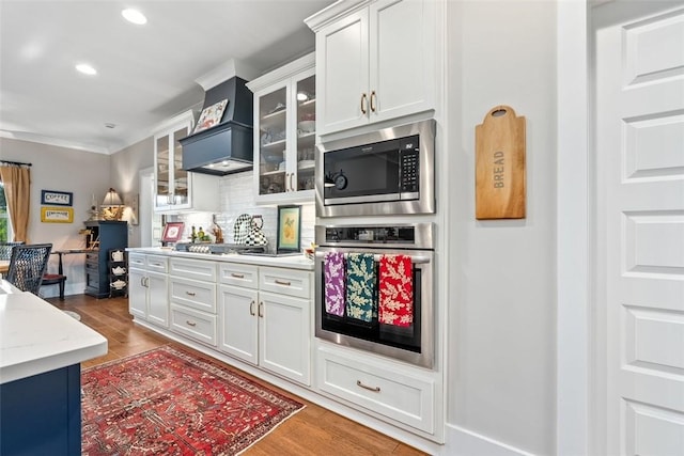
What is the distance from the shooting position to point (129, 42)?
2.70 metres

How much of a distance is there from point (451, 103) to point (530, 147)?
1.44 ft

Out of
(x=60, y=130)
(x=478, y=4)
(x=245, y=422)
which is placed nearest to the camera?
(x=478, y=4)

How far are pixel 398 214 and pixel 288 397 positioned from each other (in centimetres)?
145

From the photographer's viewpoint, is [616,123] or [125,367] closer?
[616,123]

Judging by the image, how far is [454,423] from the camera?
5.36ft

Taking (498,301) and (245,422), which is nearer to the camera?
(498,301)

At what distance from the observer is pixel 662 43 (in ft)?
4.28

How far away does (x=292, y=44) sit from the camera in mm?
2762

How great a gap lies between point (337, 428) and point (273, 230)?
1904 mm

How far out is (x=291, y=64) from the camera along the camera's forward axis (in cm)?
261

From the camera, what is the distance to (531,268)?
146 cm

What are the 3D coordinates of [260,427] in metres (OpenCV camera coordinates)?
(-0.46, 1.14, 1.88)

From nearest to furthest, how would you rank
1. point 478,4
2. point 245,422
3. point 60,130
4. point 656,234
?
point 656,234
point 478,4
point 245,422
point 60,130

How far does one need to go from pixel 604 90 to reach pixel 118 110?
16.3ft

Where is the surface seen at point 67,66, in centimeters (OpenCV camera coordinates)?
(-256, -151, 310)

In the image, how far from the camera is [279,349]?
2287mm

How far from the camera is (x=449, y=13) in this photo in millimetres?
1660

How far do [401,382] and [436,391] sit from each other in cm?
19

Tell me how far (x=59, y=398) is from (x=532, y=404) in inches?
65.7

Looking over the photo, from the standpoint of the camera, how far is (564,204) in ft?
4.50

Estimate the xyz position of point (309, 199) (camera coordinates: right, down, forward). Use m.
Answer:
(-0.26, -0.23, 2.61)
